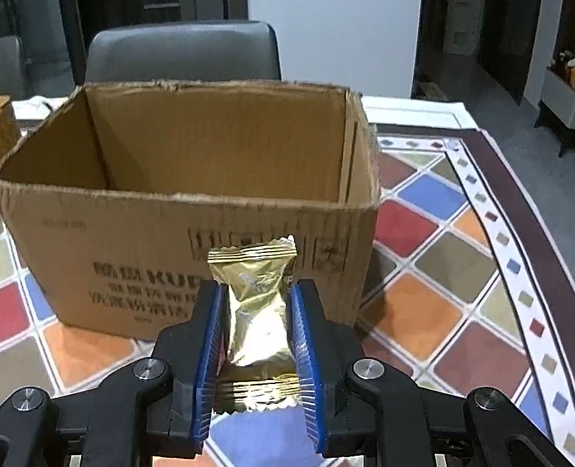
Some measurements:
Along the camera's viewing axis, the spot at (361, 84) is 1.38 metres out.
Looking at the spot at (103, 195) and the spot at (526, 162), the one further back is the spot at (526, 162).
The estimated distance from the spot at (103, 195) to the spot at (361, 84) is 1.34 metres.
The distance between the lens and the spot at (465, 0) is 2.71 metres.
The distance of the spot at (278, 94) from the spot at (465, 0) is about 3.34 metres.
Measured in 3D, the distance from the spot at (526, 162) to the spot at (559, 6) is 0.98 metres.
